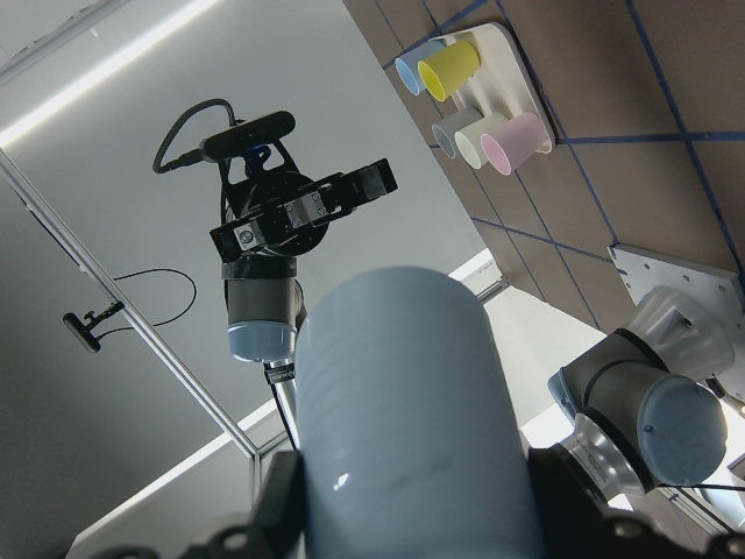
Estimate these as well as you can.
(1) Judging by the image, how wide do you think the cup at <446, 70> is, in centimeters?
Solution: 6.7 centimeters
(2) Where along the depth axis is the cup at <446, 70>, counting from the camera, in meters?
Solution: 0.897 meters
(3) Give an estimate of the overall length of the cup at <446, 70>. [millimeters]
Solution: 101 millimeters
